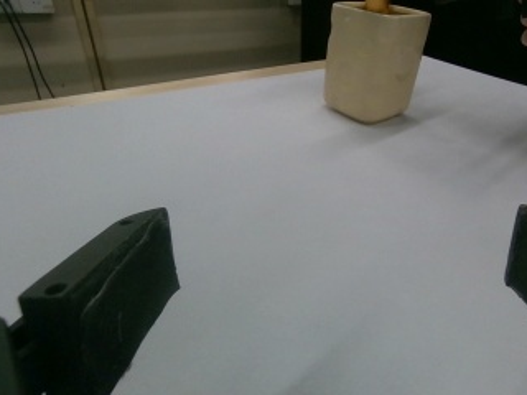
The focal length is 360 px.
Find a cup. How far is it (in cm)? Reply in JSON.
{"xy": [376, 40], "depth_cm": 33.5}
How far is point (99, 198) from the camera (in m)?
0.247
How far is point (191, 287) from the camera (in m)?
0.191
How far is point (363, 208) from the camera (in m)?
0.262
